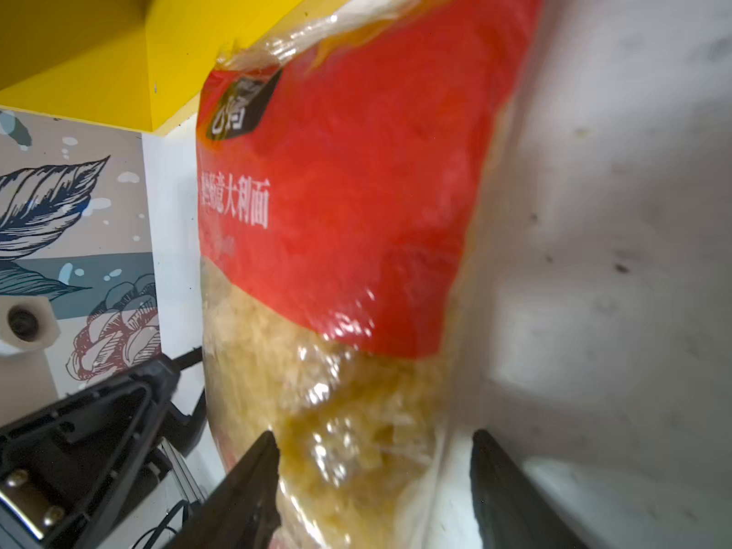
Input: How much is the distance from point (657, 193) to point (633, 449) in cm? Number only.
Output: 5.2
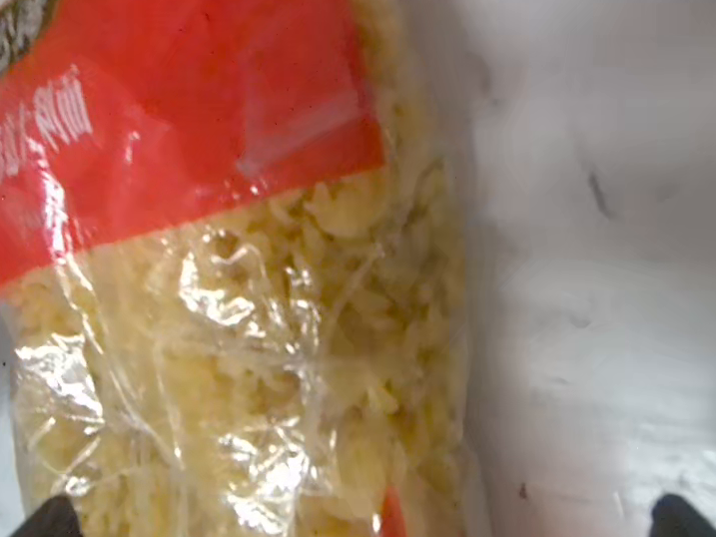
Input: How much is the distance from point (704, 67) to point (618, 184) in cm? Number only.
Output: 2.3
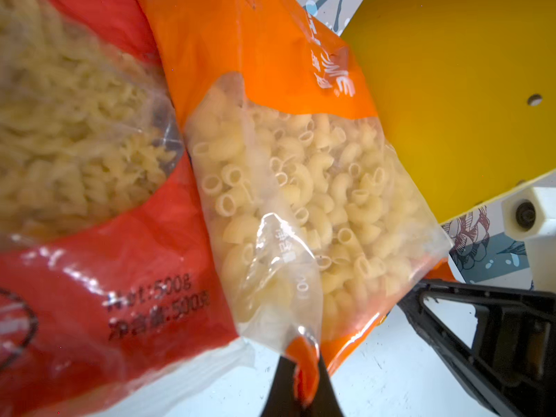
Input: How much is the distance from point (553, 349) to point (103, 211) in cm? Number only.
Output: 20.7
